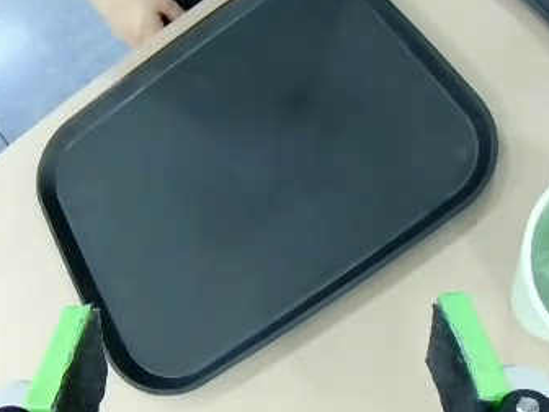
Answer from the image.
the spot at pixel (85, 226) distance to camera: 49.3 cm
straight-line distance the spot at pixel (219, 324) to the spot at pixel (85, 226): 15.1 cm
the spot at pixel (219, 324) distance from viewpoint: 43.9 cm
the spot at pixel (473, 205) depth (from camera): 41.1 cm
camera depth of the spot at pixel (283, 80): 47.5 cm
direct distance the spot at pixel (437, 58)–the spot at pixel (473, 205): 11.6 cm
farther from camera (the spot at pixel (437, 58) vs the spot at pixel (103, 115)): the spot at pixel (103, 115)
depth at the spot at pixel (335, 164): 44.5 cm
